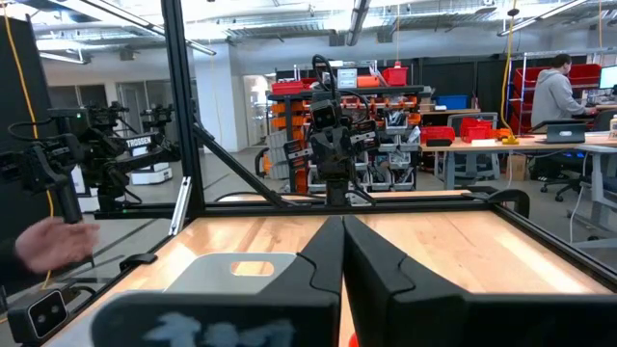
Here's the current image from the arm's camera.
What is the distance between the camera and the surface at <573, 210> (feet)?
approximately 9.6 feet

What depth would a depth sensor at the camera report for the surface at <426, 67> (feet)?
approximately 14.9 feet

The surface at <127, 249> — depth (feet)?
approximately 9.1 feet

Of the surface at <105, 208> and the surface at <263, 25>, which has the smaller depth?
the surface at <105, 208>

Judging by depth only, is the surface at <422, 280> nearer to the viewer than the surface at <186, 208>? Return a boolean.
true

